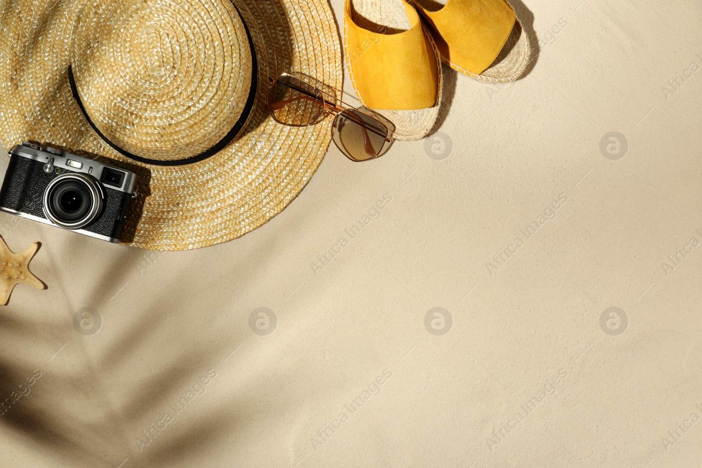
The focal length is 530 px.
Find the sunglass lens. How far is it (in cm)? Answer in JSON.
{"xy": [295, 101], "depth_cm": 54.0}
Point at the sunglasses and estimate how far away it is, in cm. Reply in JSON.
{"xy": [315, 108], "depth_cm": 55.2}
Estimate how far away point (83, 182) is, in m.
0.502
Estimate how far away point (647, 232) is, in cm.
61.7
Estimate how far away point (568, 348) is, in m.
0.620
